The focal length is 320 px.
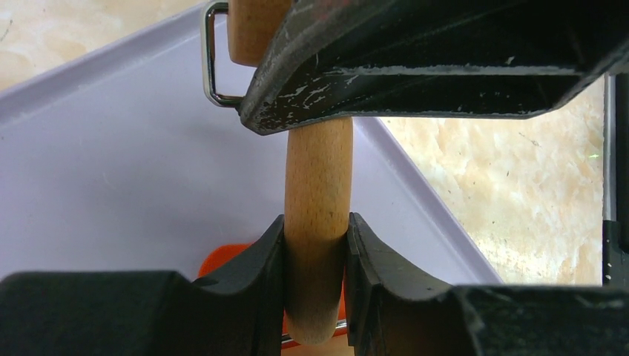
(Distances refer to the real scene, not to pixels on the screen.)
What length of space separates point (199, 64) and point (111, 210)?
0.09 m

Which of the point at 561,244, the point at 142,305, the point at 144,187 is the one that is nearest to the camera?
the point at 142,305

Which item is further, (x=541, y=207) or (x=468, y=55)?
(x=541, y=207)

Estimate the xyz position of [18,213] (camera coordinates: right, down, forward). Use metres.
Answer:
(-0.136, 0.016, 0.143)

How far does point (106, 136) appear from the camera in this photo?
0.526 ft

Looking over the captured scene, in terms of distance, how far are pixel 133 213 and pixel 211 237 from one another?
0.04m

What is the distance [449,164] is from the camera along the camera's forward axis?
0.23m

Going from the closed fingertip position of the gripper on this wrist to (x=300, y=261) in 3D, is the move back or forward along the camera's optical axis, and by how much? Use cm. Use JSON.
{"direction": "back", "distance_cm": 3.7}

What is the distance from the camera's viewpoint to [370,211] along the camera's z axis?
0.20 meters

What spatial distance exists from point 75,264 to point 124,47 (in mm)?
112

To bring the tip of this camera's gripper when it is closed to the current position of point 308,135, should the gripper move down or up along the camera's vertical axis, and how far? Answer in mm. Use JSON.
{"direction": "up", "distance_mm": 33}

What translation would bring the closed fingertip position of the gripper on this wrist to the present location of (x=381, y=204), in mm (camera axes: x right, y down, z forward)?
(39, -3, 55)

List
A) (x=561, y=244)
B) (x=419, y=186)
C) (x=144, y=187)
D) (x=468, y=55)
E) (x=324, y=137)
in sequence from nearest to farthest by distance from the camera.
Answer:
(x=468, y=55)
(x=324, y=137)
(x=144, y=187)
(x=419, y=186)
(x=561, y=244)

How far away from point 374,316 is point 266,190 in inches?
4.88

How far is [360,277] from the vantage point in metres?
0.09

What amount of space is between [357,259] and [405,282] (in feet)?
0.07

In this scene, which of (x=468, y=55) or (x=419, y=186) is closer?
(x=468, y=55)

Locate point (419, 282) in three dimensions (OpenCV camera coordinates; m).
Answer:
(0.024, 0.025, 0.076)

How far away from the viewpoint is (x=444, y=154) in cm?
23.3

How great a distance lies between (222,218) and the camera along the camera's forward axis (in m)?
0.17

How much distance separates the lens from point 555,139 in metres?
0.28

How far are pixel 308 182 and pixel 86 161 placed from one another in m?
0.12

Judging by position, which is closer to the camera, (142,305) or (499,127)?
(142,305)

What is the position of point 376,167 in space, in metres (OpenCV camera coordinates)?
(0.037, -0.007, 0.208)

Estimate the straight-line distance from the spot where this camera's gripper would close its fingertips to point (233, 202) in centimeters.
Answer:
5.4

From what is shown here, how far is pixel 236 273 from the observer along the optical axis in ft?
0.26

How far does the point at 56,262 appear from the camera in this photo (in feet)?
0.47
